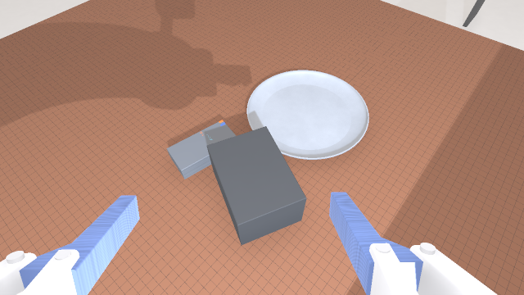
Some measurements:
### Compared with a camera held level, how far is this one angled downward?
53°

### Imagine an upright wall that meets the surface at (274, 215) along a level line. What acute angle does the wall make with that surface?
1°

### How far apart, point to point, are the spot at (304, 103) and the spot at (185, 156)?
22.7 centimeters

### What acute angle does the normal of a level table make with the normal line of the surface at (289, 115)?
0°

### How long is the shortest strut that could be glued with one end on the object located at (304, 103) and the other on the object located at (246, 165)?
0.5 centimeters

